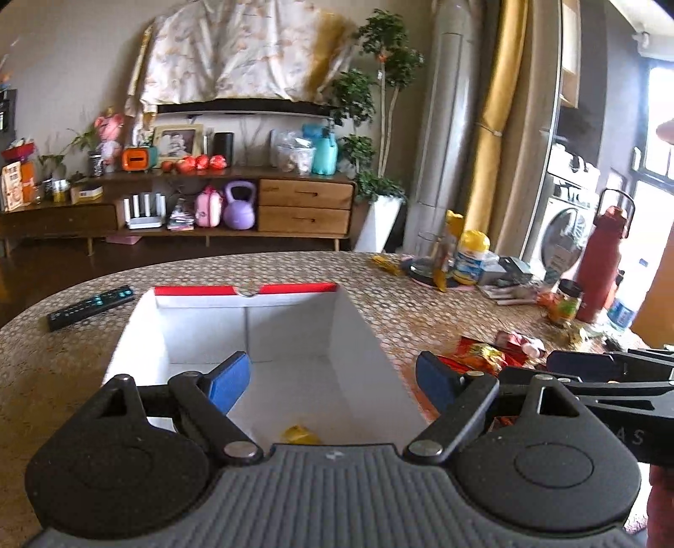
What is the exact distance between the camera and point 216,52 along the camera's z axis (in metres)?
1.309

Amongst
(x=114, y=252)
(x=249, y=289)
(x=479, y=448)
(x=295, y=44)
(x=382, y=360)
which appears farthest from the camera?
(x=114, y=252)

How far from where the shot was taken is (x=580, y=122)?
5.178 ft

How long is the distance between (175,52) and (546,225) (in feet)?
7.889

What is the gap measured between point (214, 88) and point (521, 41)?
66.86 inches

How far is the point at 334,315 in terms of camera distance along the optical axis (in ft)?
1.151

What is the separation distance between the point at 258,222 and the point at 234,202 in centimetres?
16.8

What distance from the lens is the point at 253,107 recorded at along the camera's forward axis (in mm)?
1539

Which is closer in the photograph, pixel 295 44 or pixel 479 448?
pixel 479 448

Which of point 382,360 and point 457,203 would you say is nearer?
point 382,360

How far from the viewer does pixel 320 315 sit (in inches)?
13.84

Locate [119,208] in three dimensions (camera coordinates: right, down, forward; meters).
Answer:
(-1.200, -0.404, 1.435)

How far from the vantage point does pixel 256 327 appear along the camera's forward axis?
1.110 feet

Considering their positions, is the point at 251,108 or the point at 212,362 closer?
the point at 212,362

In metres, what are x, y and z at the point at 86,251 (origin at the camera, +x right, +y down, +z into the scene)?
(-1.512, -0.182, 1.489)

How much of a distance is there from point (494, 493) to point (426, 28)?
2.083m

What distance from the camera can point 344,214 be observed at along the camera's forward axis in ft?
5.519

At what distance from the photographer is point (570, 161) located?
1.432 m

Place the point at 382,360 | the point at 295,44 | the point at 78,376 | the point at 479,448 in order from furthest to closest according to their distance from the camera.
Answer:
the point at 295,44
the point at 78,376
the point at 382,360
the point at 479,448

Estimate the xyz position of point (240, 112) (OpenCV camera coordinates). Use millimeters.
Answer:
(-528, -950, 1545)

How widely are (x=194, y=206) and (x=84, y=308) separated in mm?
1313

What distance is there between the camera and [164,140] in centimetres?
156.3

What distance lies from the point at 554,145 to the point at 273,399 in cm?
180.5
